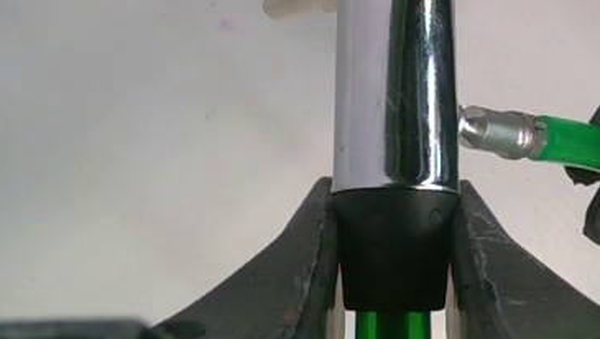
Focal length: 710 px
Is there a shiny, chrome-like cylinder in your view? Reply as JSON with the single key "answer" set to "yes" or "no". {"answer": "yes"}
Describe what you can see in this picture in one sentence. Dark gripper fingers are on either side of the black collar of a shiny metal cylinder with a green part below it, and a green hose with a metal fitting is at the right, all against a pale surface.
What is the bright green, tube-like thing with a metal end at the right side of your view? a hose with a metal fitting
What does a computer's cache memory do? It keeps frequently used data close at hand so that it can be accessed faster.
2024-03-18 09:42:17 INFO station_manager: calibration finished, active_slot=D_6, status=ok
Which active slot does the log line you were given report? D_6
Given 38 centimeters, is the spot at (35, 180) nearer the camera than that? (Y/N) Y
